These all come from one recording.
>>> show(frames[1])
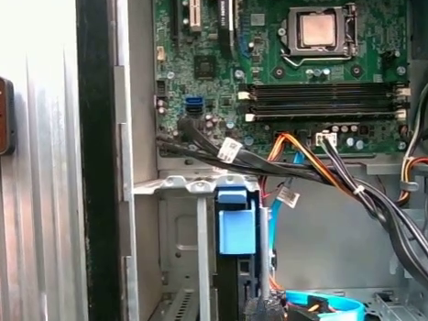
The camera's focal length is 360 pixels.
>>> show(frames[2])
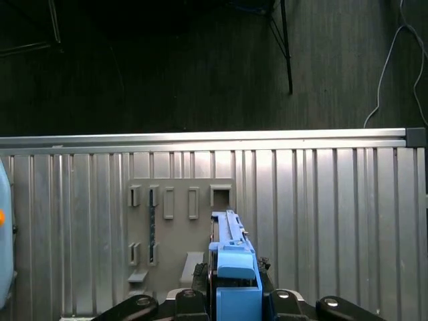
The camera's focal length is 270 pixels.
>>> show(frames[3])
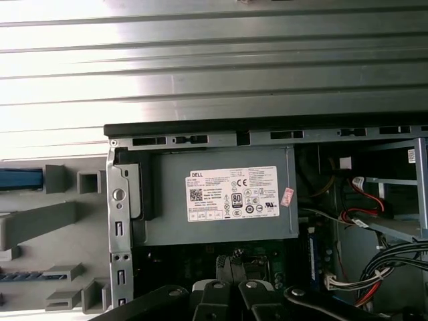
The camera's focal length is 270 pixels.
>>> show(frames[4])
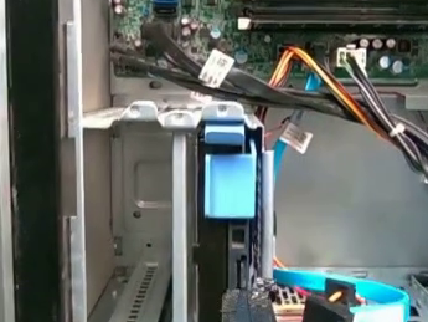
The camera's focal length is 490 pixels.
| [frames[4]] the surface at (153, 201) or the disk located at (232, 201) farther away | the surface at (153, 201) |
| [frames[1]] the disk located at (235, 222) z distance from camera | 8.5 in |
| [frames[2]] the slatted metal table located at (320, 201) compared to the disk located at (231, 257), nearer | the disk |
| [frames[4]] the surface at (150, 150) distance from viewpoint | 14.2 in |
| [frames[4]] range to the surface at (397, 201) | 14.5 in |
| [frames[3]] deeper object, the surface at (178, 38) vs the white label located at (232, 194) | the surface at (178, 38) |
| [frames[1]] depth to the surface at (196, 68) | 14.0 in |
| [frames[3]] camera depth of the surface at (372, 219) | 11.5 in |
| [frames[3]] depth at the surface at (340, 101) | 15.1 in |
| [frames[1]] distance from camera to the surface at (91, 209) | 8.0 in |
